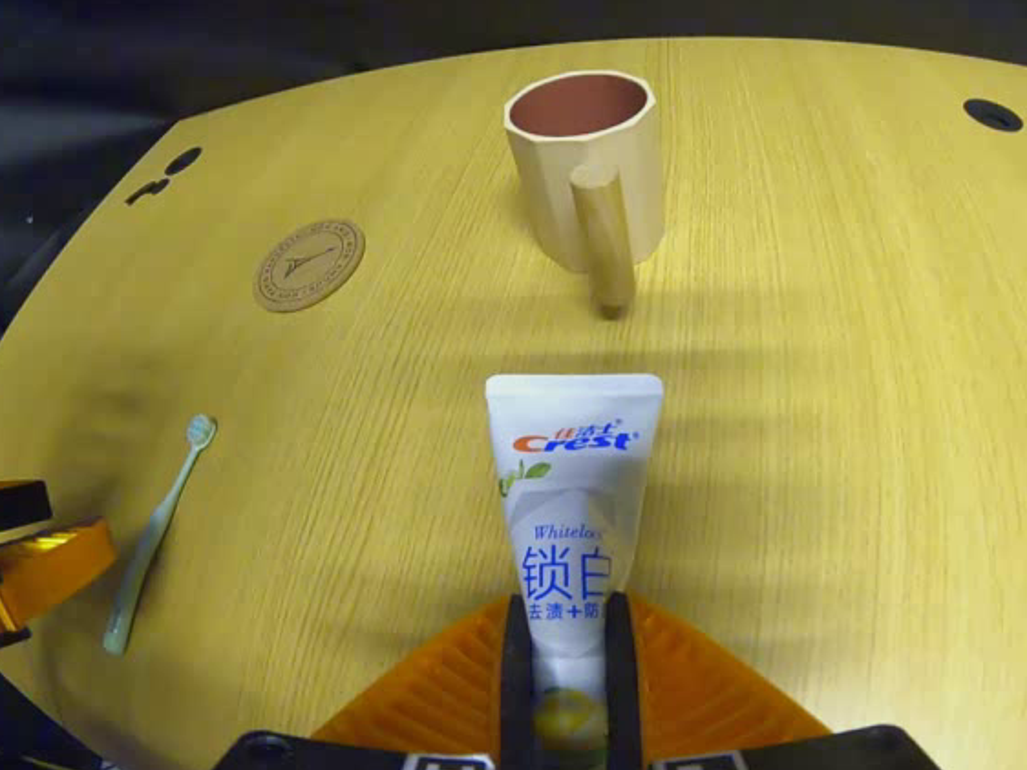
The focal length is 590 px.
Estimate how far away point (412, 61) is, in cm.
56.7
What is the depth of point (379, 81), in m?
0.567
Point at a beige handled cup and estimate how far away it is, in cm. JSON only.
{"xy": [580, 117], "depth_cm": 31.4}
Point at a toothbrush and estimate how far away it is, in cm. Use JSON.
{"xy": [198, 428], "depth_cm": 31.9}
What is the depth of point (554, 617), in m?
0.125
